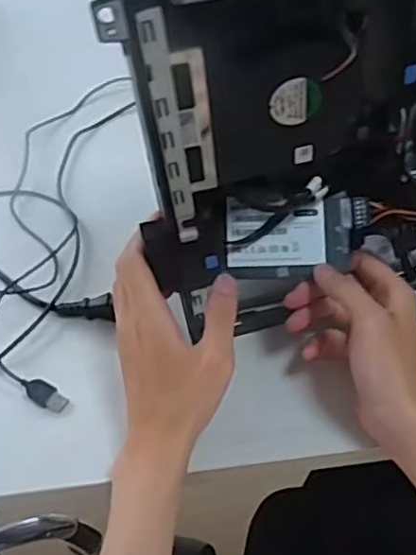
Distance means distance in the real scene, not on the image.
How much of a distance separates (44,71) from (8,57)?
59mm

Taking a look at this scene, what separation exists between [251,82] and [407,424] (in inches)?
9.14

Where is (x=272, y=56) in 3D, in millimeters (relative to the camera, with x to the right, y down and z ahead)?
(37, -123, 355)

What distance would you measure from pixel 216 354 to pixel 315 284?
0.095 meters

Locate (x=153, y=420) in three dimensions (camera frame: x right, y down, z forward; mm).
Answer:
(-33, 90, 410)

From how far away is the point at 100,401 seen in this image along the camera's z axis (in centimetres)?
49.8

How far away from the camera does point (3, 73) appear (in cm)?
83.7

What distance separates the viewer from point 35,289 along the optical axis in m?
0.560

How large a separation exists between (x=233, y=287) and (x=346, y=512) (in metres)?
0.303

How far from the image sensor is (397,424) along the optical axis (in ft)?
1.318

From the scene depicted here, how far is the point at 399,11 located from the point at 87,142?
15.44 inches

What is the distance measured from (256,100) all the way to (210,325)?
0.477ft

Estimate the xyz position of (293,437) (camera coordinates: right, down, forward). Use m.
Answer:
(0.067, 0.122, 0.485)

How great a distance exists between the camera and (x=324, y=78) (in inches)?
14.72

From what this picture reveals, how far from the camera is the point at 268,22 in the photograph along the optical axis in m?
0.338

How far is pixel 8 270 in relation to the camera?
1.903 ft

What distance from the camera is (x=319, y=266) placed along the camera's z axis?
451mm

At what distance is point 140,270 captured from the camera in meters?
0.434
